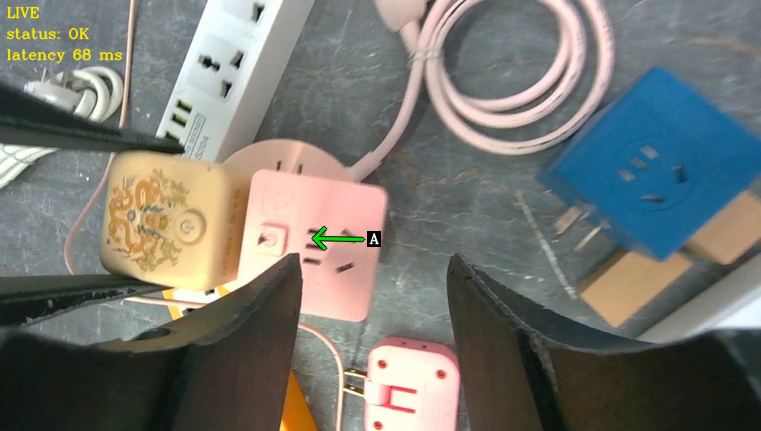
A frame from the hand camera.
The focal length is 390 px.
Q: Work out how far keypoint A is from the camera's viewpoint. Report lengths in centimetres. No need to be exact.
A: Roughly 17cm
